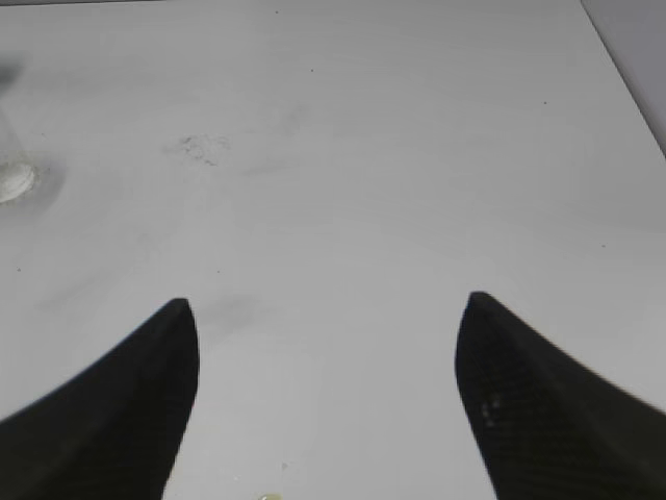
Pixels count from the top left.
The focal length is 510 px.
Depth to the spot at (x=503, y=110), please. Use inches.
roughly 19.7 in
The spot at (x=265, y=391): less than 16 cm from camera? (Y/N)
N
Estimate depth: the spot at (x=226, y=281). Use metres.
roughly 0.386 m
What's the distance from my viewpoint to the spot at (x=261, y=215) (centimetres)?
roughly 42.6 cm
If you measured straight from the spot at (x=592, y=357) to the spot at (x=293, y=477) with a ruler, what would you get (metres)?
roughly 0.210 m
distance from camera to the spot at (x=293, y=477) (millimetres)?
roughly 301 mm
